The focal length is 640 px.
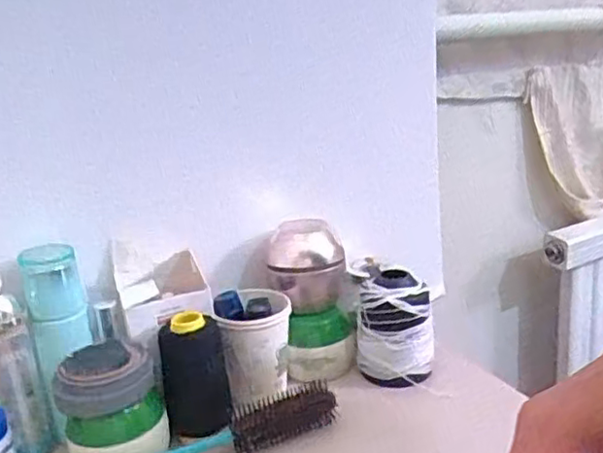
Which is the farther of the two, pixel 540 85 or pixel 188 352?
pixel 540 85

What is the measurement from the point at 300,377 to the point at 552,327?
0.57 metres

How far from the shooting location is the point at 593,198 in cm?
98.0

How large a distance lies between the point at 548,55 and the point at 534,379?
1.643ft

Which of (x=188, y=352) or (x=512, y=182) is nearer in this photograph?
(x=188, y=352)

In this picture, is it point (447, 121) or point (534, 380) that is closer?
point (447, 121)

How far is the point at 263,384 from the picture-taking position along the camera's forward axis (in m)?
0.59

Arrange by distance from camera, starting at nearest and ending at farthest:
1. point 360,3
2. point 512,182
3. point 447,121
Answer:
point 360,3, point 447,121, point 512,182

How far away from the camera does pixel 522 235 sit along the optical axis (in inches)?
38.31

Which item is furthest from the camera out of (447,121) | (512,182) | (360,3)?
(512,182)

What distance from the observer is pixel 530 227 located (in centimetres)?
97.3

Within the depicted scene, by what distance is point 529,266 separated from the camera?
39.09 inches

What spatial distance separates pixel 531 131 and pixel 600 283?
25.4 cm

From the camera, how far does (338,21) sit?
19.15 inches

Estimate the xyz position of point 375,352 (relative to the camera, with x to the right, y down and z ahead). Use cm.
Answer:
(6.8, 11.7, 59.1)

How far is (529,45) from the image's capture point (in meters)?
0.86

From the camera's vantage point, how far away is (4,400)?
0.53 metres

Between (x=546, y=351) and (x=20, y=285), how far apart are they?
2.647 feet

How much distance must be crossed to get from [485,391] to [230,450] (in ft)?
0.78

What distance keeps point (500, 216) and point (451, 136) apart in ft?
0.57

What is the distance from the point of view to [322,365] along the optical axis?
2.001 feet

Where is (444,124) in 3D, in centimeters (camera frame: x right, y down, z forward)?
(18.7, -13.3, 83.1)

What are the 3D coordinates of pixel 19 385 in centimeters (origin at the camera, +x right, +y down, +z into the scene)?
(-22.6, 12.8, 52.6)
